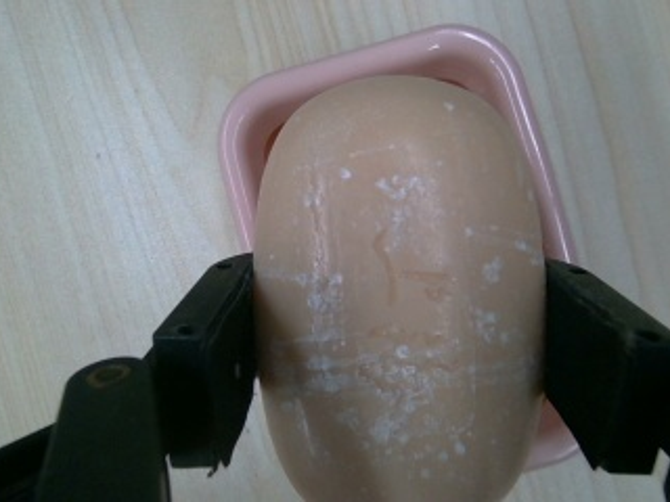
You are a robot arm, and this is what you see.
the pink soap dish at pixel <252, 126> depth:
12.3 centimeters
range to the point at <340, 247>:
7.2 centimeters
camera range to the point at <583, 42>:
14.9 centimeters
depth reading for the point at <275, 42>:
15.4 centimeters
point-to-point distance the point at <583, 42>–the point at <367, 411>:
14.6 centimeters
the point at <497, 371> depth estimate:
7.1 centimeters
